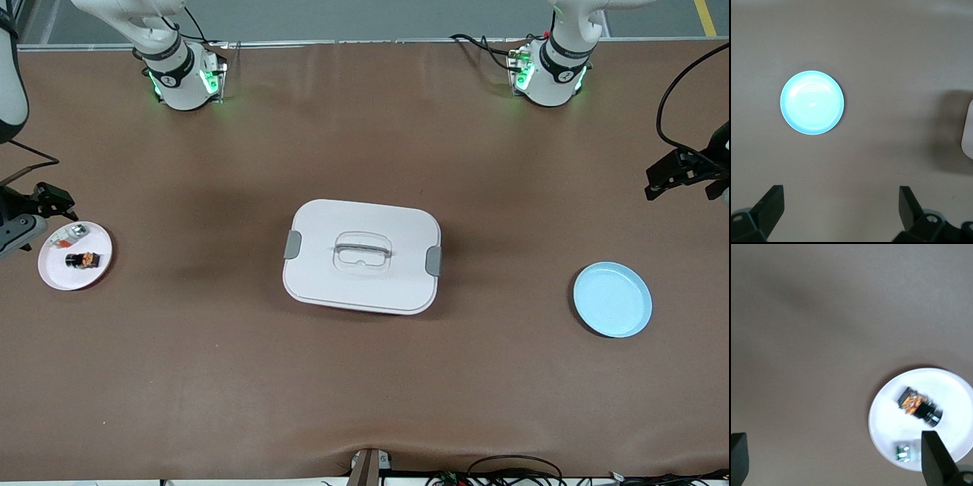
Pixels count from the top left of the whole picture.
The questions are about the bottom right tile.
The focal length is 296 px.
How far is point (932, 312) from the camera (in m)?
0.464
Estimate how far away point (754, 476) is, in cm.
53.6
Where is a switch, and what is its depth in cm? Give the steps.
Pixel: (904, 453)
Edge pixels: (907, 441), (907, 461)
Apparent size = 461 − 441 = 20 px
Physical size ≈ 3.2 cm
Depth = focal length × physical size / apparent size = 296 × 3.2 / 20 = 47.4 cm
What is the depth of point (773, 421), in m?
0.512
